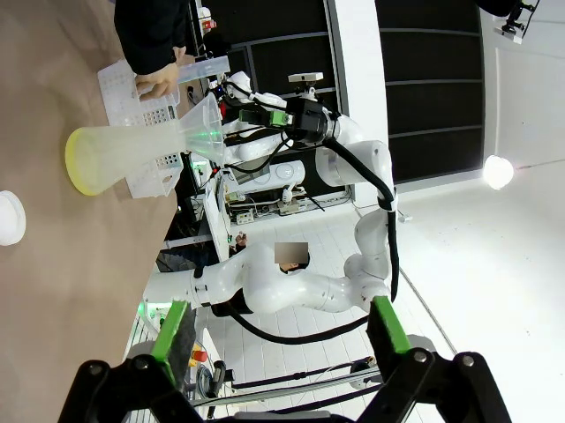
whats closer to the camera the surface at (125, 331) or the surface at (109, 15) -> surface at (125, 331)
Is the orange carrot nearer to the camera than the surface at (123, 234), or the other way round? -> No orange carrot in this image.
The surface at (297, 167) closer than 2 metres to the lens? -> No.
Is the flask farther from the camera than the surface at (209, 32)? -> No.
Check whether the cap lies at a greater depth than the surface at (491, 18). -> No.
